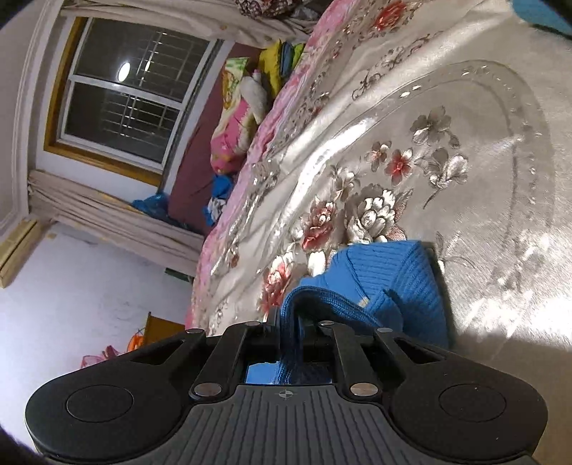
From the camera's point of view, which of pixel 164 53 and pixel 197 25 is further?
pixel 164 53

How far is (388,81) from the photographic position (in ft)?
0.98

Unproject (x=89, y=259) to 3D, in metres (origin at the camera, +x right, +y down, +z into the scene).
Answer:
(-1.872, 0.113, 2.028)

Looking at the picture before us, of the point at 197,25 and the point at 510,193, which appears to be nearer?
the point at 510,193

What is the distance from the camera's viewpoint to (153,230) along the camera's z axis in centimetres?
217.5

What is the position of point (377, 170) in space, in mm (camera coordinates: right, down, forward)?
(102, -87, 282)

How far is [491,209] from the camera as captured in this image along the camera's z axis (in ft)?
0.47

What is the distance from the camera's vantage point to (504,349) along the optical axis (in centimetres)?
10.6

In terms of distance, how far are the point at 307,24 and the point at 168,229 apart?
1.99 metres

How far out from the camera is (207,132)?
1816 mm

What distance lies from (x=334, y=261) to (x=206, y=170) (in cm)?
194.6

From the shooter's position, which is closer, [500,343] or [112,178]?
[500,343]

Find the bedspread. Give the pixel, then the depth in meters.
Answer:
[482,143], 0.155 meters

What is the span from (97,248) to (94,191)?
0.56m

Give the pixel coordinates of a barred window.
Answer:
(124, 97)

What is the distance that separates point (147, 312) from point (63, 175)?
1.61 metres

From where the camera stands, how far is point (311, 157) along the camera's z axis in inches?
17.06

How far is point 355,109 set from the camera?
354 mm

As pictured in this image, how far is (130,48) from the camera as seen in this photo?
1587mm
